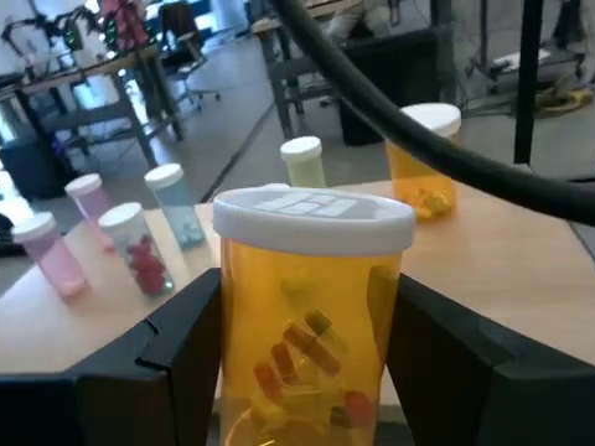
Measure how far the surface at 531,333 and the orange bottle at 309,335 are from each other. Report lengths in inches.

5.7

Measure how far the surface at 367,213 and the surface at 144,86 are from each other. Report lengths in inches.

145.7

Measure how far the surface at 361,379 and the surface at 217,248 are from each other. Report lengths in inches.

9.0

Measure how far the surface at 420,97 and the surface at 247,53 are from each other. Report lengths in inches.

112.8

Would you say the surface at 531,333 or the orange bottle at 309,335 is farther from the camera?

surface at 531,333

